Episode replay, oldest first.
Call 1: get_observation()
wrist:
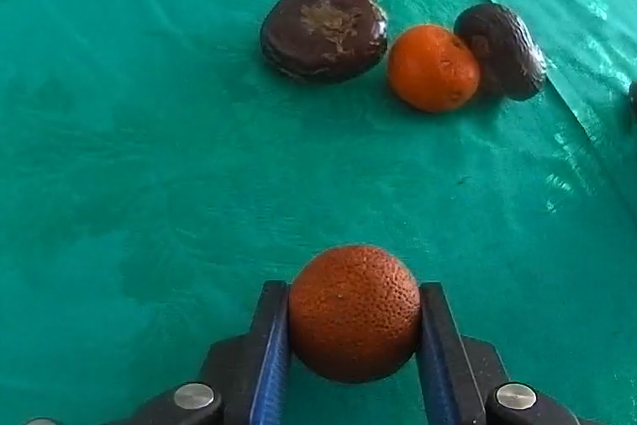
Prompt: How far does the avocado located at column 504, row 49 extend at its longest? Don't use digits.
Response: four centimetres

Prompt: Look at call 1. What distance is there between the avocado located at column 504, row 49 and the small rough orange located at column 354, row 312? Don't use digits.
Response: twelve centimetres

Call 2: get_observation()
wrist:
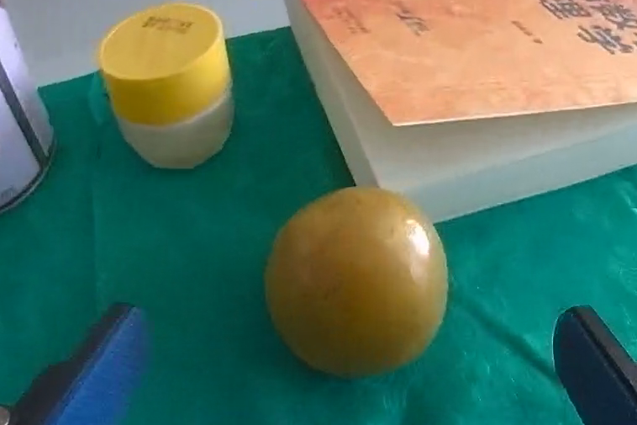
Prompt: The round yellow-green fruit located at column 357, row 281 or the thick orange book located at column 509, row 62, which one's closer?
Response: the round yellow-green fruit

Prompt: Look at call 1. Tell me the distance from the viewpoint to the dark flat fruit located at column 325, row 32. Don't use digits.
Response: seventeen centimetres

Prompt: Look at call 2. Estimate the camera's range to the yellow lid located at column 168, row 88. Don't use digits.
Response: sixteen centimetres

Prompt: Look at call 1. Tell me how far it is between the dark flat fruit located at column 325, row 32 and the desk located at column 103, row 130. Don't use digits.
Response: eight centimetres

